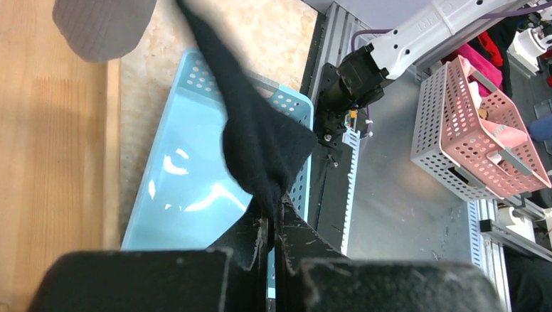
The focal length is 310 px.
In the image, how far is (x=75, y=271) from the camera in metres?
0.032

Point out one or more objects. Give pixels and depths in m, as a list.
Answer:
- white arm link [457,19]: 0.418 m

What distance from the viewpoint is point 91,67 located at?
41.7 centimetres

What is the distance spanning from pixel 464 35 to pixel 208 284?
89.3cm

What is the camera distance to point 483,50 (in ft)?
2.571

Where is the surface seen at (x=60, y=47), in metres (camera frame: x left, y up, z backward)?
(0.290, 0.147, -0.407)

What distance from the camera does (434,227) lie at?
25.60 inches

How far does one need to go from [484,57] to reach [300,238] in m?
0.925

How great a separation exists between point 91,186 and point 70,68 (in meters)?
0.166

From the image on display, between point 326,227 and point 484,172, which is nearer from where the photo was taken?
point 326,227

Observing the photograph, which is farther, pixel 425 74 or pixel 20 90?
pixel 425 74

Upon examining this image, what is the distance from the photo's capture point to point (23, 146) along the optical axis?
0.348 metres

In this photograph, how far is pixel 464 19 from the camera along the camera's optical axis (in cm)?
41.5

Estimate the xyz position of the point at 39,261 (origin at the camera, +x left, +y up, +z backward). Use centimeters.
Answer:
(25.2, -11.3, -31.9)

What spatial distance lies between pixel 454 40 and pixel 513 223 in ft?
1.602

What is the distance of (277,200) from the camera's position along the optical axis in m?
0.123

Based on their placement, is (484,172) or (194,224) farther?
(484,172)

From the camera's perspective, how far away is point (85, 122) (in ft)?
1.279
